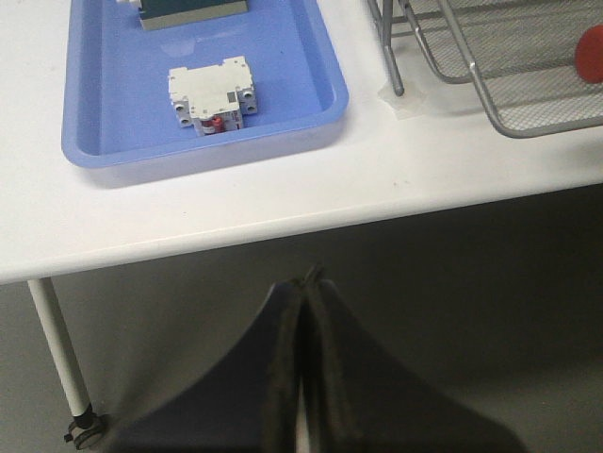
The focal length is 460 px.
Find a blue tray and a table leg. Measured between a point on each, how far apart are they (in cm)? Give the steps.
Blue tray: at (118, 115), depth: about 45.9 cm
Table leg: at (87, 428), depth: about 102.8 cm
Offset across the image: about 65.1 cm
Depth offset = 102.8 - 45.9 = 56.9 cm
Straight-line distance = sqrt(offset across the image^2 + depth offset^2) = sqrt(65.1^2 + 56.9^2) = 86.5 cm
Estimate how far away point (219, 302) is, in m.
1.16
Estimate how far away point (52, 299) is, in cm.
78.4
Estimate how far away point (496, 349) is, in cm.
104.8
